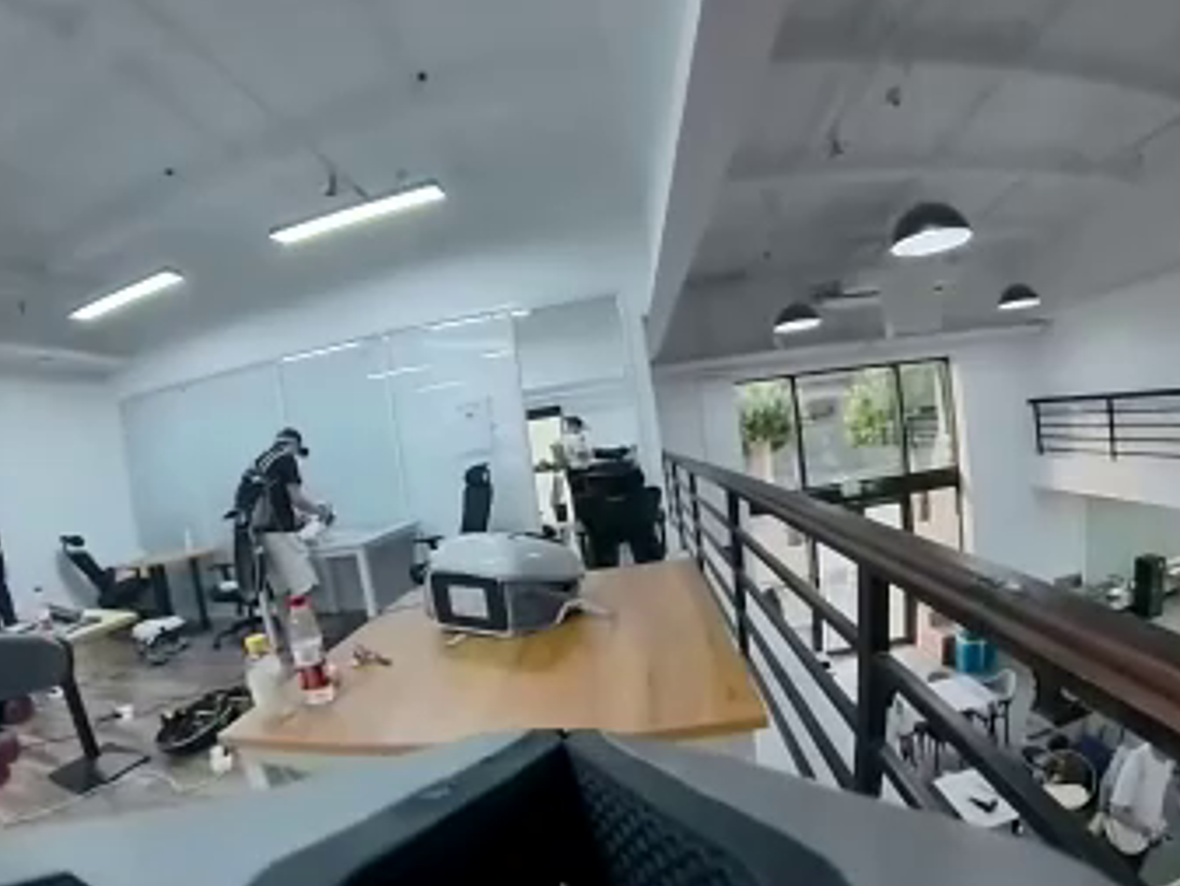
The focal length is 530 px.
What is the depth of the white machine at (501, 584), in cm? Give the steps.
Real span ≈ 37.7 cm
Endpoints: (428, 577), (574, 592)
Apparent span = √((574 - 428)² + (592 - 577)²) = 147 px
Distance = focal length × real span / apparent span = 530 × 37.7 / 147 = 135.9 cm
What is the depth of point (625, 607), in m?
1.345
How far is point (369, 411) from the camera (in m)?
4.420
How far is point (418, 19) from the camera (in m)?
2.430
